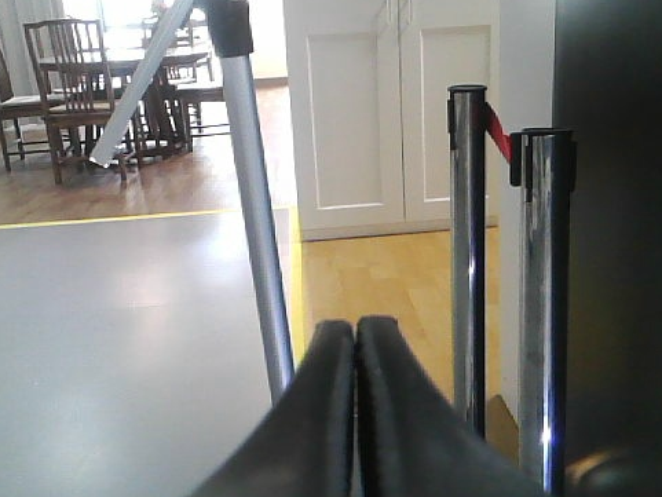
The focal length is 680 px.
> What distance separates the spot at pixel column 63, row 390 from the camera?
Maybe 199 cm.
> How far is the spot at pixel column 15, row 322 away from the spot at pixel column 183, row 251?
Roughly 71 cm.
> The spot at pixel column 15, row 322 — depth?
The camera is 242 cm from the spot at pixel column 15, row 322.
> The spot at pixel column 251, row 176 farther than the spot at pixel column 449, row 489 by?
42 cm behind.
